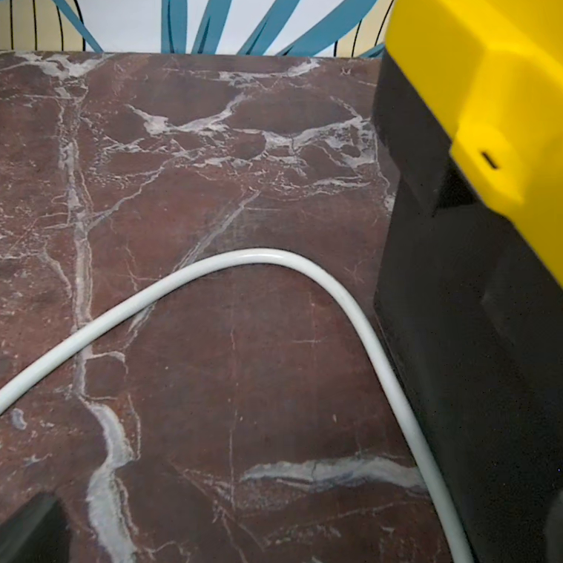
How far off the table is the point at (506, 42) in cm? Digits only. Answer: 15.7
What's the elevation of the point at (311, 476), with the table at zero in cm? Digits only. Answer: 0.0
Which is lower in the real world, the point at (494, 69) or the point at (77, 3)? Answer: point at (77, 3)
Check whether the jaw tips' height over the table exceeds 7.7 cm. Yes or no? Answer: Yes
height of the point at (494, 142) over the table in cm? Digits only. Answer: 14.0
